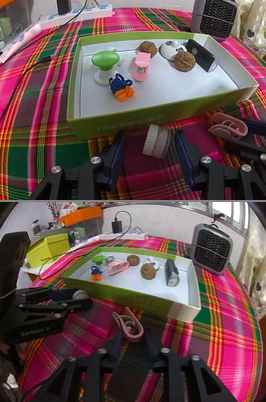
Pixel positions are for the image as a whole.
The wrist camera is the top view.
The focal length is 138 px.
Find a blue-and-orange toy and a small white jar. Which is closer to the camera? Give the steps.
Blue-and-orange toy: pixel (120, 87), depth ≈ 14.3 cm
Small white jar: pixel (157, 142), depth ≈ 10.2 cm
Comparison: 10.2 < 14.3
Closer: small white jar
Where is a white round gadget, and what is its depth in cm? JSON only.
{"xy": [171, 50], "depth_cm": 20.8}
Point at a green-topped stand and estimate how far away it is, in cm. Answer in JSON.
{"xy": [105, 60], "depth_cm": 14.6}
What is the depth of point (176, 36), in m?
0.224
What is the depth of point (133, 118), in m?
0.110
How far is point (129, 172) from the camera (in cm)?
10.6
